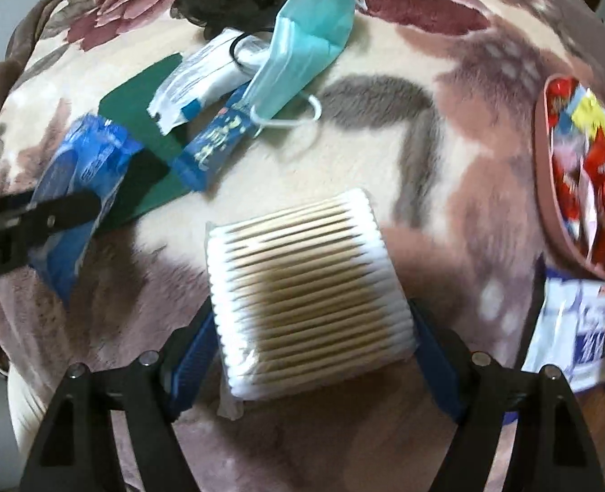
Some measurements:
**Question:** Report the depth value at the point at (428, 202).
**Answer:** ~12.8 centimetres.

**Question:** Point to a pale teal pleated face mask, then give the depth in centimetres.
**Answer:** (311, 32), 14.1 centimetres

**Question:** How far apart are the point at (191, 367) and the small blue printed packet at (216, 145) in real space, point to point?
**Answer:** ~11.7 centimetres.

